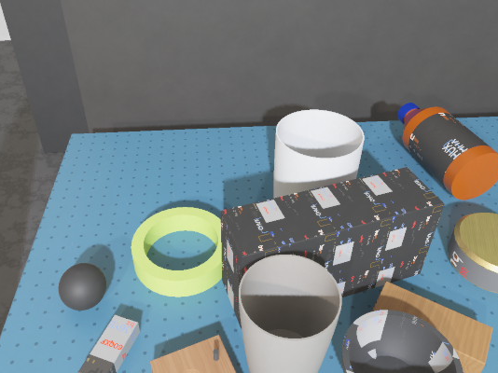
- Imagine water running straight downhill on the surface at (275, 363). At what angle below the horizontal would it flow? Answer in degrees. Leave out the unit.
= 85
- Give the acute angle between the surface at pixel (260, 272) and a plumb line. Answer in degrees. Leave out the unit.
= 3
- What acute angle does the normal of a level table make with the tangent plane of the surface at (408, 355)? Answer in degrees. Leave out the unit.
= 35
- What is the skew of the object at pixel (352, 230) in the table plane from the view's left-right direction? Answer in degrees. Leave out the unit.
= 20
